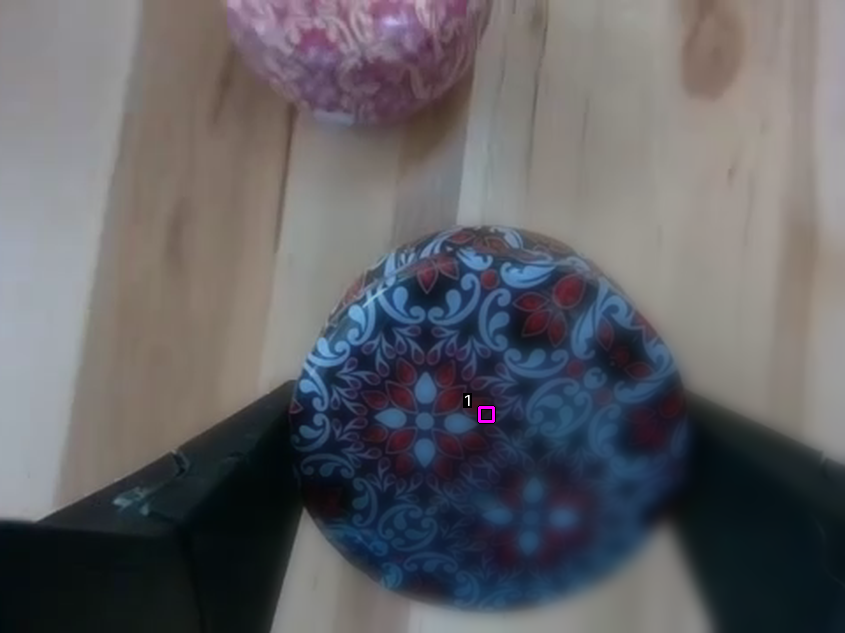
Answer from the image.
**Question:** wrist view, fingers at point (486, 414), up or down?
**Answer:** Up.

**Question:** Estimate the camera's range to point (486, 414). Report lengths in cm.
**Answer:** 8.2 cm.

